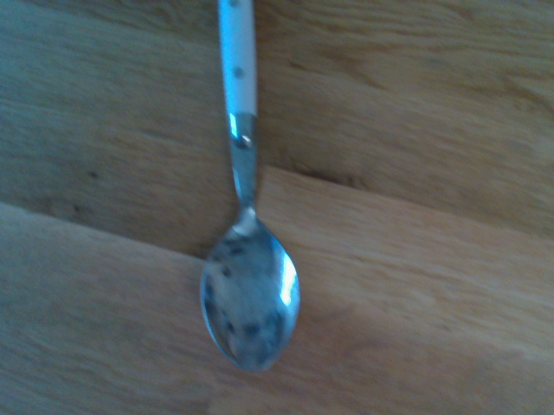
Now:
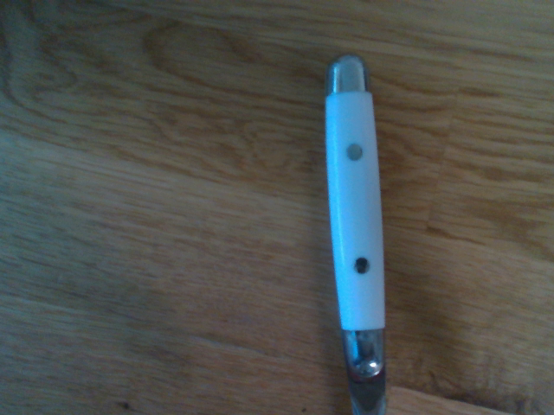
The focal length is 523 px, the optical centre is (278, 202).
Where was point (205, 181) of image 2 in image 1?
[146, 33]
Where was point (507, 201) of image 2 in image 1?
[343, 47]
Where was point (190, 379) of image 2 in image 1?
[134, 158]
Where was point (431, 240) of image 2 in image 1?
[293, 72]
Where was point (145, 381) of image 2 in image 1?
[105, 159]
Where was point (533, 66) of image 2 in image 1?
out of view
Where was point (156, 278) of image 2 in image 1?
[113, 95]
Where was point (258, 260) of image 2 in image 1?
[180, 84]
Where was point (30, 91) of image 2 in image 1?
out of view
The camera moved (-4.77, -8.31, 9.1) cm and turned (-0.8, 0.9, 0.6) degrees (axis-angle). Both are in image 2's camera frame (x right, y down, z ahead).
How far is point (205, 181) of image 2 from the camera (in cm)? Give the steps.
Match in image 1: (146, 33)
Lens distortion: small
Without the rotation = (146, 33) rotated by (0.8, -0.9, -0.6) degrees = (135, 26)
Parallax in y = 26 - 181 = -155 px
Pixels from centre = 26 - 202 = -176 px
Depth = (focal length × move down - pixels from centre × move ahead) / parallax = (523 × (-8.31) - (-176) × 9.1) / (-155) = (-4346.13 - (-1601.6)) / (-155) = -2744.53 / (-155) = 17.7 cm
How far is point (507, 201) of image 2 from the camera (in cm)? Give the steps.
Match in image 1: (343, 47)
Lens distortion: small
Without the rotation = (343, 47) rotated by (0.8, -0.9, -0.6) degrees = (333, 39)
Parallax in x = 333 - 507 = -174 px
Pixels from centre = 333 - 278 = 55 px
Depth = (focal length × move right - pixels from centre × move ahead) / parallax = (523 × (-4.77) - 55 × 9.1) / (-174) = (-2494.71 - 500.5) / (-174) = -2995.21 / (-174) = 17.2 cm
